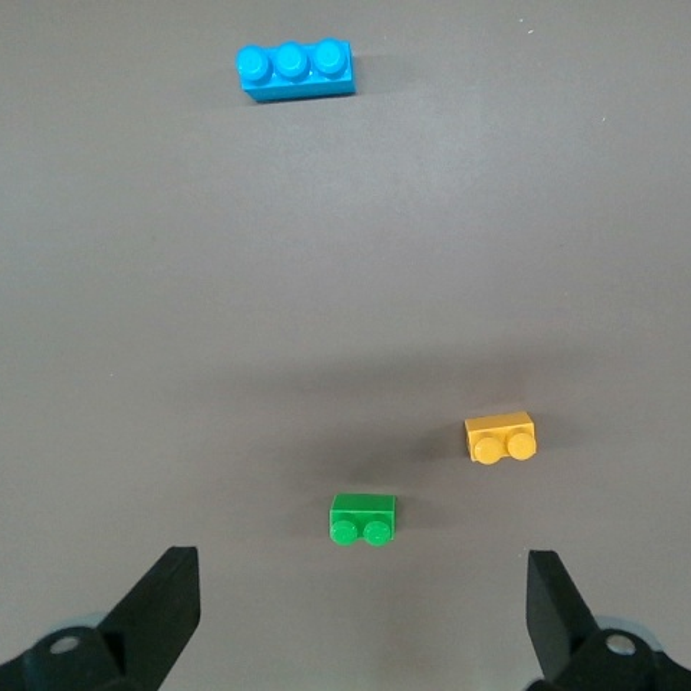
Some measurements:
am I lined up on the yellow block @ x=497, y=438 to within 50 mm -> no
Does the end effector have to travel left to line up with the blue brick @ x=291, y=71? -> yes
Where is the green brick @ x=364, y=517 left-right relative to the gripper fingers, and how far? (in mm) -> 25 mm to the left
I need the approach-axis distance from the fingertips to the green brick @ x=364, y=517. (in mm) -> 370 mm
What's the image-vertical offset of the blue brick @ x=291, y=71 from the gripper's line in the wrist camera? (in mm) -> 265 mm up
